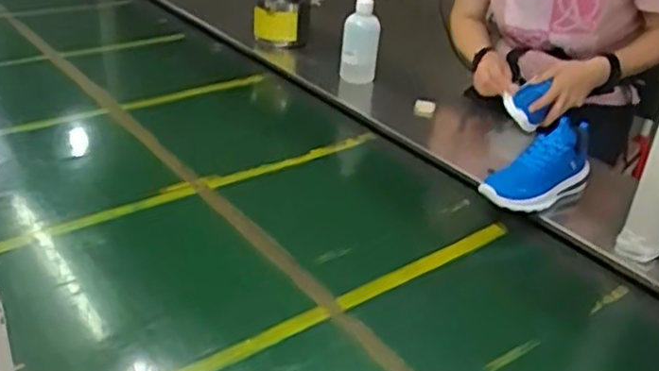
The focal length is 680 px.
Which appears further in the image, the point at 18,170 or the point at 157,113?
the point at 157,113

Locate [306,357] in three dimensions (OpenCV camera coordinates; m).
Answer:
(-0.026, 0.199, 0.793)

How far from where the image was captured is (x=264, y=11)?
5.178ft

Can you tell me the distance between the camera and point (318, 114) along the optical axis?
1.542 meters

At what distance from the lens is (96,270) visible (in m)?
0.916

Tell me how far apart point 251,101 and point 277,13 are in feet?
0.724

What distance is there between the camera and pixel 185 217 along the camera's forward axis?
1.038 m

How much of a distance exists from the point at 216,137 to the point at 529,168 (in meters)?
0.747

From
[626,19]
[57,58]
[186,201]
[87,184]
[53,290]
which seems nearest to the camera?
[53,290]

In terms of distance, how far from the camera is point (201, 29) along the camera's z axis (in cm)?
165.9

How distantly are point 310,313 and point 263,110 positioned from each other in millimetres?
773

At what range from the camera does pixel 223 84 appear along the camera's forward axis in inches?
57.72

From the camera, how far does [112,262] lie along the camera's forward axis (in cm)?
92.7

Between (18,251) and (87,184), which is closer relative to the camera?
(18,251)

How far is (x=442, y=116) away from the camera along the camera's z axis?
148.9cm

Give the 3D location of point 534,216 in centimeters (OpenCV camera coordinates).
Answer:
(31.2, 4.7, 104.0)

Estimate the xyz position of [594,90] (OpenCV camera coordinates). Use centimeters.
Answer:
(50.4, -18.2, 130.1)

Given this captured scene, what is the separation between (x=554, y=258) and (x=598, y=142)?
43.6 centimetres

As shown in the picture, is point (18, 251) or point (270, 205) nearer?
point (18, 251)

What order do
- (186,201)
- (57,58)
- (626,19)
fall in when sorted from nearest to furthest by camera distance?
(186,201)
(626,19)
(57,58)

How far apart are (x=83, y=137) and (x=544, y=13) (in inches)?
35.13

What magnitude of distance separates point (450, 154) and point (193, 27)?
69.7cm

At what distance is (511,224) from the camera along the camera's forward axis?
1063 millimetres
